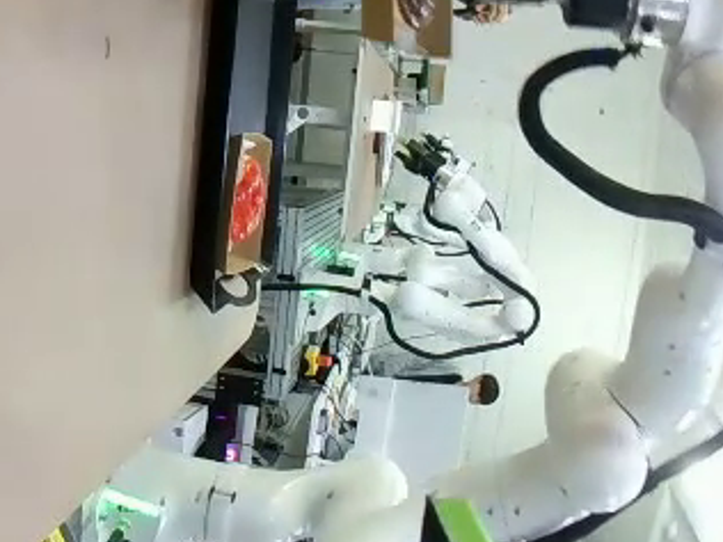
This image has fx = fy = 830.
Input: What's the camera depth reading for the surface at (449, 426) in m?
Output: 2.61
Input: From the surface at (499, 81), how far is the surface at (641, 424) in m?
Output: 4.02
Input: Is the camera closer to the surface at (625, 168) than to the surface at (641, 424)?
Output: No
Input: Can you tell how far the surface at (364, 463) is from the camera in m?
Output: 1.09
Input: At what distance from the camera does the surface at (499, 81) appear in m?
Output: 4.56
